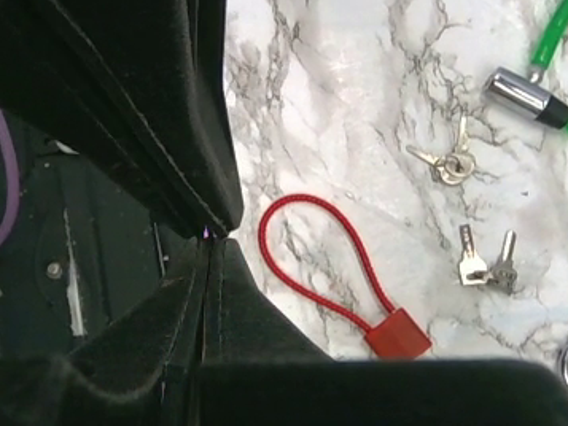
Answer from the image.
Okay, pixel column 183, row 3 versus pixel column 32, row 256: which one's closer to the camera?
Pixel column 183, row 3.

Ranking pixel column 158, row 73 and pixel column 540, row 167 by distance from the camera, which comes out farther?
Pixel column 540, row 167.

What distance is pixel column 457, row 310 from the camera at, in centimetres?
43.4 cm.

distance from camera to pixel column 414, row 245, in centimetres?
44.1 cm.

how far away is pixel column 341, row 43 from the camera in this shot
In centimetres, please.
46.2 cm.

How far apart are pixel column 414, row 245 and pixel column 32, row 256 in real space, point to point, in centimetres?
27.3 cm.

